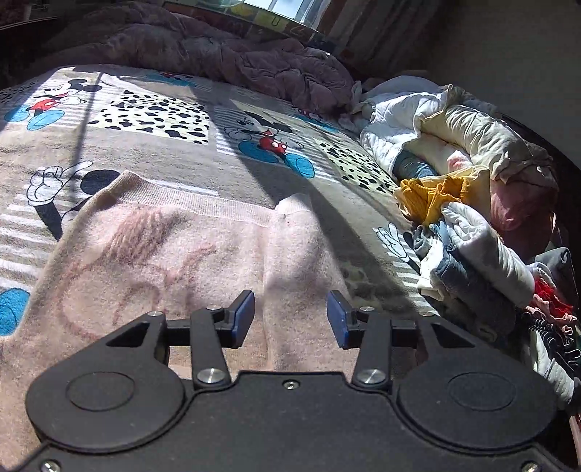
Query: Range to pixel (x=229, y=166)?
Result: 45.9 cm
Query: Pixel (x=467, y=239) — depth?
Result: 37.0 cm
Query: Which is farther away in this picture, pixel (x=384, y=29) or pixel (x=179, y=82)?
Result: Pixel (x=384, y=29)
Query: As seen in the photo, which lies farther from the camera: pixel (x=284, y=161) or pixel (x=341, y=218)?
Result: Pixel (x=284, y=161)
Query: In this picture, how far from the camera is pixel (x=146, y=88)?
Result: 63.9 cm
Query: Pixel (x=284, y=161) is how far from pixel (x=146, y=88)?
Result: 50.4 cm
